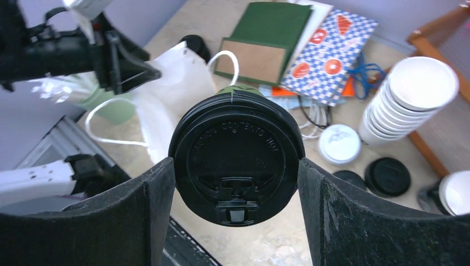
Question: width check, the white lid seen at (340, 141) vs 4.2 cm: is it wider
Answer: Yes

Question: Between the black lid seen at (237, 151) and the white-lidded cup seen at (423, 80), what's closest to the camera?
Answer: black lid

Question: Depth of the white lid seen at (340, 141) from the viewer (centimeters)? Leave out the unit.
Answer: 54.3

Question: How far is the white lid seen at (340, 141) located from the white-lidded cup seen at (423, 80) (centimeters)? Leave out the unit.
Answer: 21.8

